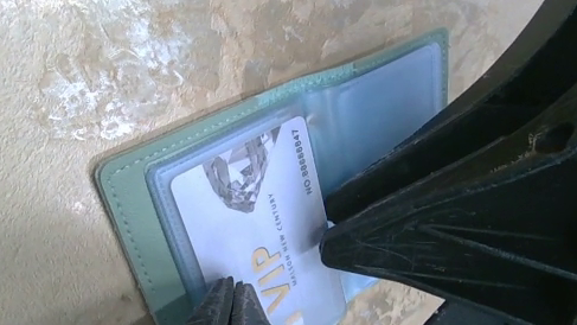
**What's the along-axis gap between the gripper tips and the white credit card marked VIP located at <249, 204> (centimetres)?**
Around 2.3 cm.

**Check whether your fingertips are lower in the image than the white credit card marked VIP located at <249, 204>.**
Yes.

